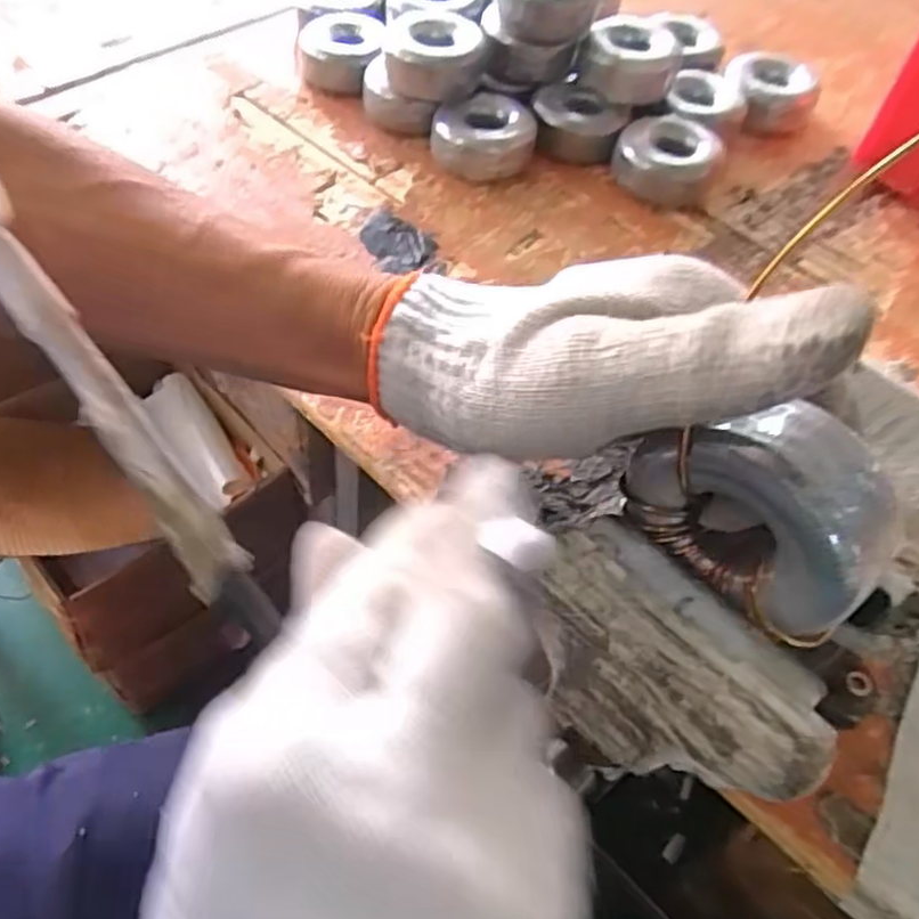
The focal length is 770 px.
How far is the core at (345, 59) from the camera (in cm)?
62.7
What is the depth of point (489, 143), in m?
0.55
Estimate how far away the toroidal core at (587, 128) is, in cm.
57.3
